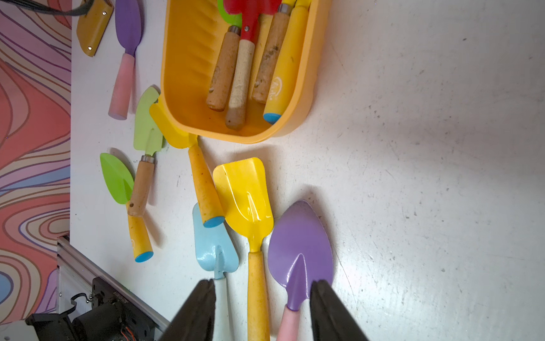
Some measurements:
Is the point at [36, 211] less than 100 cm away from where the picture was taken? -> Yes.
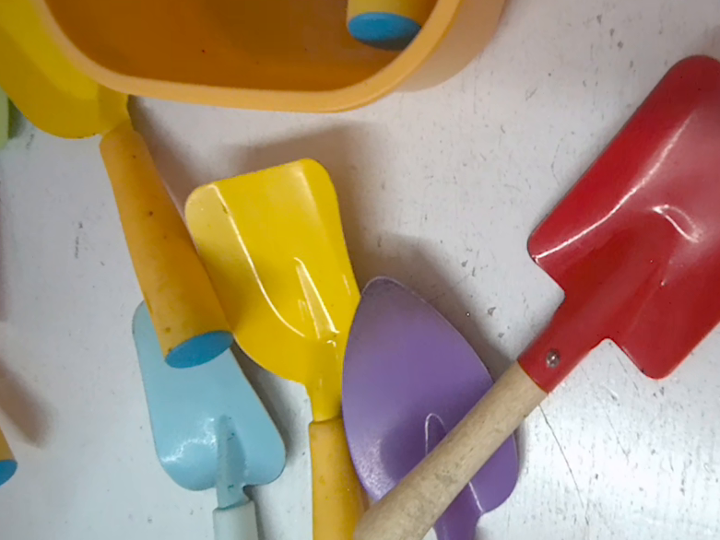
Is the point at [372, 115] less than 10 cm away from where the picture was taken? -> No.
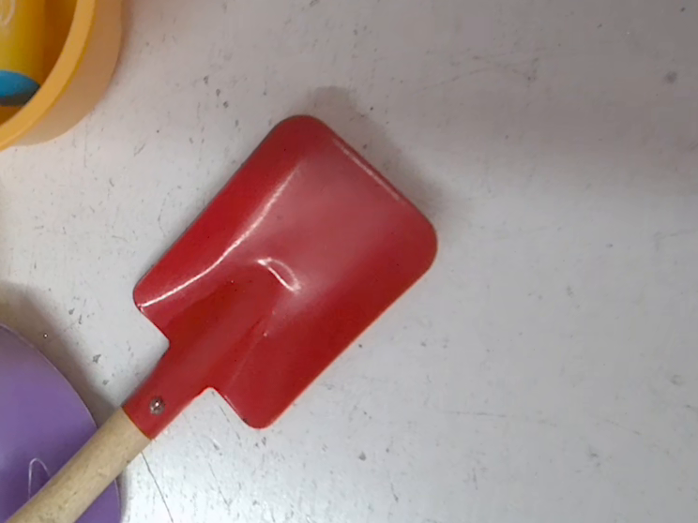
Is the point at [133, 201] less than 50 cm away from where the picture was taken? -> Yes.
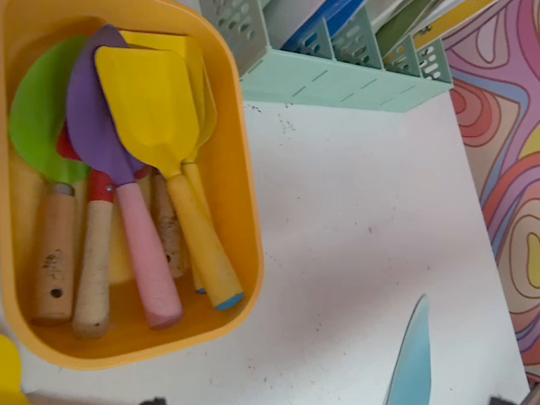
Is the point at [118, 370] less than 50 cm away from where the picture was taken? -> Yes.
